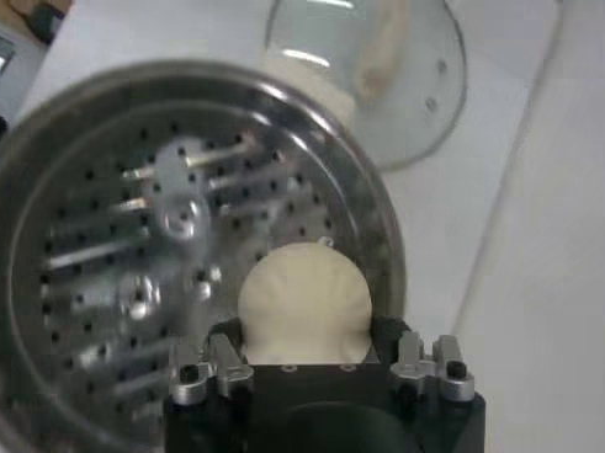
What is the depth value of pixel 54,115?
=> I'd estimate 25.3 cm.
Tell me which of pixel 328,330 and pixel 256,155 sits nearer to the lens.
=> The nearer one is pixel 328,330.
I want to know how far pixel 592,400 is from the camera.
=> It's 58.6 cm away.
